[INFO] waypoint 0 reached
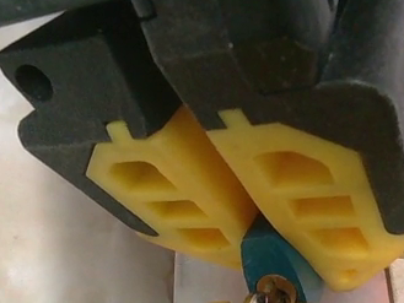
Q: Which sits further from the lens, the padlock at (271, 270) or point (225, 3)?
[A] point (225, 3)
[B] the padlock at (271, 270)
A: B
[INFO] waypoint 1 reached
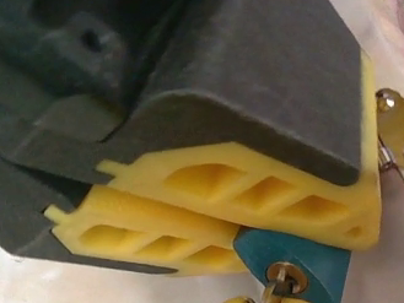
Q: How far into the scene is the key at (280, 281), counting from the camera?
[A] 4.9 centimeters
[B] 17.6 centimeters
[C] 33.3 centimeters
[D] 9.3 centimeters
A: D
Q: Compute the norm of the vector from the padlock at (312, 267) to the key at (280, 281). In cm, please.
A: 0.7 centimeters
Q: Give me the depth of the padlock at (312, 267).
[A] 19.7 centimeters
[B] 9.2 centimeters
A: B
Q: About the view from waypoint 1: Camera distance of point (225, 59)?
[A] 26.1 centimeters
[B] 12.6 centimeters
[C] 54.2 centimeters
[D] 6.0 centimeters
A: D
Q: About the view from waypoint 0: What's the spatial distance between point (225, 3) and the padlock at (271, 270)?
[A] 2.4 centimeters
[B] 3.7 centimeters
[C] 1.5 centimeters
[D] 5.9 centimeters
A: D
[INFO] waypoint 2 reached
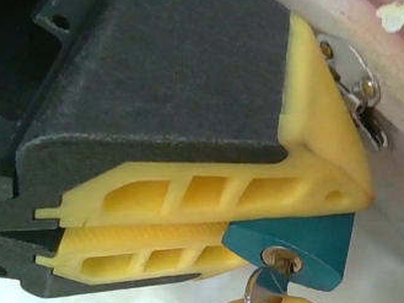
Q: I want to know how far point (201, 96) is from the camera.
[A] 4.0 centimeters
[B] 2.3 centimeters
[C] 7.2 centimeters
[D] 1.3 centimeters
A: C
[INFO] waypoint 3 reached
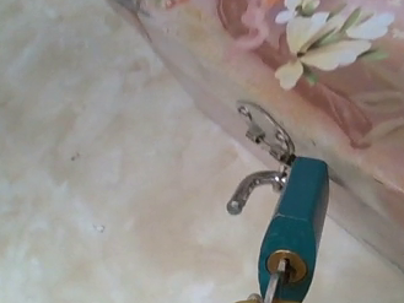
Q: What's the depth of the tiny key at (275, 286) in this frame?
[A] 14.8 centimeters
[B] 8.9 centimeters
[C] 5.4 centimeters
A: B
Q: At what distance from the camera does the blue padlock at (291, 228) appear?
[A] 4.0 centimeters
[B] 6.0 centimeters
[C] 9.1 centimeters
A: C
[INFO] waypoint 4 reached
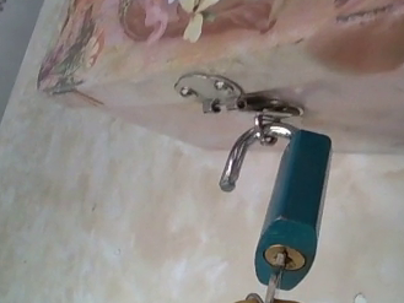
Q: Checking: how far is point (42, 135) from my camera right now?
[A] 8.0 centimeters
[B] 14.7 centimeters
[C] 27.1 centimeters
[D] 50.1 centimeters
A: D
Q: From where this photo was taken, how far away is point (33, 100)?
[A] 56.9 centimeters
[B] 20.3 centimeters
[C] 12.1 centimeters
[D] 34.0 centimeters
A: A
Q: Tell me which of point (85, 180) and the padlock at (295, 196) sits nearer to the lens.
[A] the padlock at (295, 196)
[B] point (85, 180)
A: A
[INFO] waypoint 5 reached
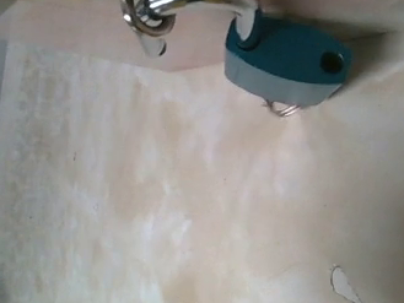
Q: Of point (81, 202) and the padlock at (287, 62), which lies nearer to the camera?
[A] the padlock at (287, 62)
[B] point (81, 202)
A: A
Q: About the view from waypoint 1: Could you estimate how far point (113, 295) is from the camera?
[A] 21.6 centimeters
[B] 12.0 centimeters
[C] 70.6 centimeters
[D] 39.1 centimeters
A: A
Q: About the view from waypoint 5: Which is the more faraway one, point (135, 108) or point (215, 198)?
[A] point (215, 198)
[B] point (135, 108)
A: B
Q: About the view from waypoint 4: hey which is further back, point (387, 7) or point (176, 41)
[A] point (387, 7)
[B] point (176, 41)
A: B
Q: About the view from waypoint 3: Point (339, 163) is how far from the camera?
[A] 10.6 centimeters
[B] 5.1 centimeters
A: A
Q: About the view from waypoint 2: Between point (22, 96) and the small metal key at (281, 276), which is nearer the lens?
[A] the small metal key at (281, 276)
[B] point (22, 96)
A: B
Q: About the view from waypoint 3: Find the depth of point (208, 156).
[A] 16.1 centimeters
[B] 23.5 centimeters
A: B
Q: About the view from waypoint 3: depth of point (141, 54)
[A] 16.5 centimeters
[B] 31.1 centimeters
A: B
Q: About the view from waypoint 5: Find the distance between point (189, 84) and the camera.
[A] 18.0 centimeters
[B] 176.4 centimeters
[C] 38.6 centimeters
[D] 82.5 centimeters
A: A
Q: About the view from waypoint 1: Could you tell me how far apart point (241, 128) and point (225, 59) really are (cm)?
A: 0.9 centimeters
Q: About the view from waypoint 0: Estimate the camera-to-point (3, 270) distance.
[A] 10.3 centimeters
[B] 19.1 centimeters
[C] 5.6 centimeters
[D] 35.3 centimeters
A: B
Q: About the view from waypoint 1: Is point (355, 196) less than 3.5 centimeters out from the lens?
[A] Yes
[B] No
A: B
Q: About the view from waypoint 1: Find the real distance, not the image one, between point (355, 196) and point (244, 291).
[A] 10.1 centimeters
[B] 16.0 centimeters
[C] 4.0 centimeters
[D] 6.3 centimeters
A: B
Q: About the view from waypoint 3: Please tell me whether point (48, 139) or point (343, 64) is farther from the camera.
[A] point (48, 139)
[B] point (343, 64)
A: A
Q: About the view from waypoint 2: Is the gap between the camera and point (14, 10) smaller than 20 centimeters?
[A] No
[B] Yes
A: B
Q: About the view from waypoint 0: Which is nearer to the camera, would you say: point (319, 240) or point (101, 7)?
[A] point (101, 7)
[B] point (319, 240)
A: A
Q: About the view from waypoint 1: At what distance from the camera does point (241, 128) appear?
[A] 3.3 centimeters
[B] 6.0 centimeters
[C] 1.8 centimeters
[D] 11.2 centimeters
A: B
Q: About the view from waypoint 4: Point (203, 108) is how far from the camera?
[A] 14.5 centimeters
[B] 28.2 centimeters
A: A
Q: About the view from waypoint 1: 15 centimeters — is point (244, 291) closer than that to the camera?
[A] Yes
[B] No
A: B
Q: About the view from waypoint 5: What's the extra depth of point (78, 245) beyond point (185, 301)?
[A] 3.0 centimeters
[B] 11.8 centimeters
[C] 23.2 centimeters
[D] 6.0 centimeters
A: B
